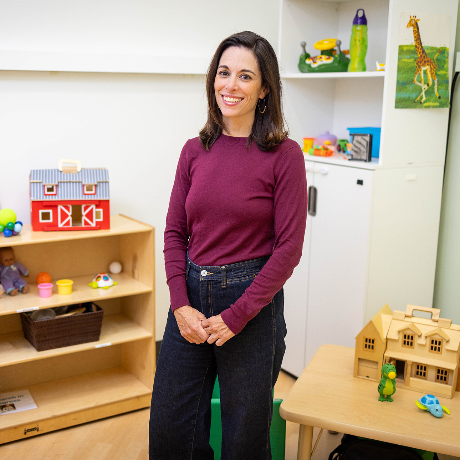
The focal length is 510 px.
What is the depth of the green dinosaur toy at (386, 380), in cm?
166.2
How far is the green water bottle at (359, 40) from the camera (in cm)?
247.3
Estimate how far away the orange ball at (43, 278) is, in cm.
235.9
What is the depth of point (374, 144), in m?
2.547
